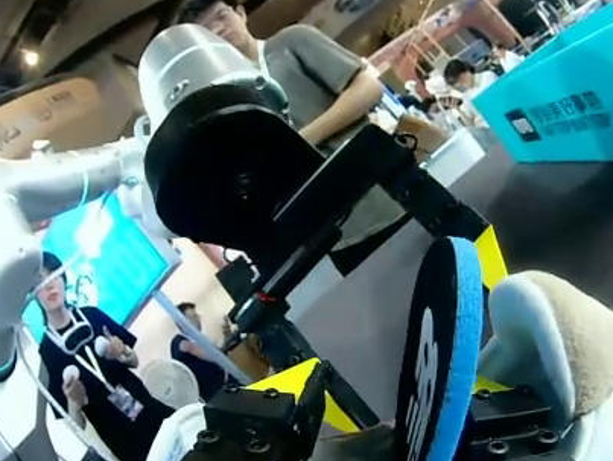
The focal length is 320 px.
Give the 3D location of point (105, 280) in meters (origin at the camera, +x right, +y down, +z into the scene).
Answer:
(-0.987, 0.219, 1.315)

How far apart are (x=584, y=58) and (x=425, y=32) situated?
6594 mm

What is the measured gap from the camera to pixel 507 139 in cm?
44.2

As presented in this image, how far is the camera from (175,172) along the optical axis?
0.375 feet

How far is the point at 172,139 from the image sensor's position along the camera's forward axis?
113mm

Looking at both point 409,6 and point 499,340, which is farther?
point 409,6

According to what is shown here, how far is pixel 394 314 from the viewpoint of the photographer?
0.41 metres

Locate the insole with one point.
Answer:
(435,375)

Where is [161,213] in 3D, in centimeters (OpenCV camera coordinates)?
(-6.0, -0.7, 12.3)

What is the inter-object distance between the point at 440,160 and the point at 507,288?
1.20m

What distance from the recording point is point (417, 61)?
18.009 ft

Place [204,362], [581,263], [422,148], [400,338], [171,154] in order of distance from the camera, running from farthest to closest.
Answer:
1. [204,362]
2. [422,148]
3. [400,338]
4. [581,263]
5. [171,154]

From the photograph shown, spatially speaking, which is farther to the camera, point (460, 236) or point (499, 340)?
point (460, 236)

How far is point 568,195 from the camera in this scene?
0.27 m

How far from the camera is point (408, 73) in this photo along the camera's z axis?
5.61 meters

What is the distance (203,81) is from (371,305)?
0.42m

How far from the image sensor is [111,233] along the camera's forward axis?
4.258ft

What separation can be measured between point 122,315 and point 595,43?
1.72m
